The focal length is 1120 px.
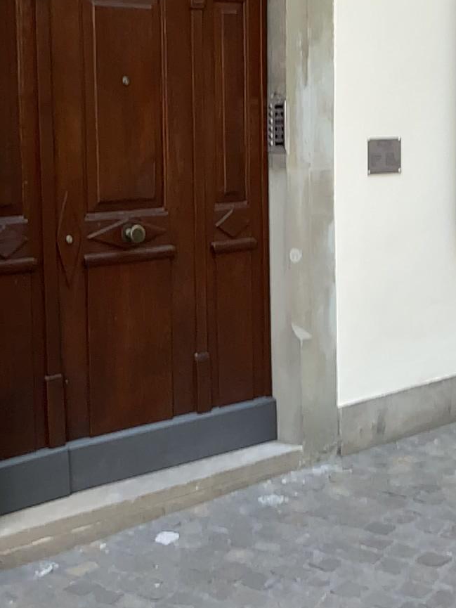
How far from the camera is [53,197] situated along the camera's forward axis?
3.77 m

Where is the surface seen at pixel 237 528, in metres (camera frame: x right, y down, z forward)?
(0.03, 0.74, 3.83)

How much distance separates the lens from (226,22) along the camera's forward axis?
4.19 metres

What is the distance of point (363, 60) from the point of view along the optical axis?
4427 millimetres

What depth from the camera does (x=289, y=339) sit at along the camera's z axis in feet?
14.8

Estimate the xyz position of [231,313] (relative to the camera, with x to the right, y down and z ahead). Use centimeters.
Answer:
(2, 3, 438)

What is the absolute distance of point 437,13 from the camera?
4758mm

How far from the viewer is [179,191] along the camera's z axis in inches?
164

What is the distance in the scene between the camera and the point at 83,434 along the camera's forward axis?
3.99 metres

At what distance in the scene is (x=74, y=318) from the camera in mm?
3902

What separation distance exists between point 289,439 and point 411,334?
0.73 metres

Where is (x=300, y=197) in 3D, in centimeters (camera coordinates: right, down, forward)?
(29, -42, 440)

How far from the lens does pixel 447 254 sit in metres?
4.97
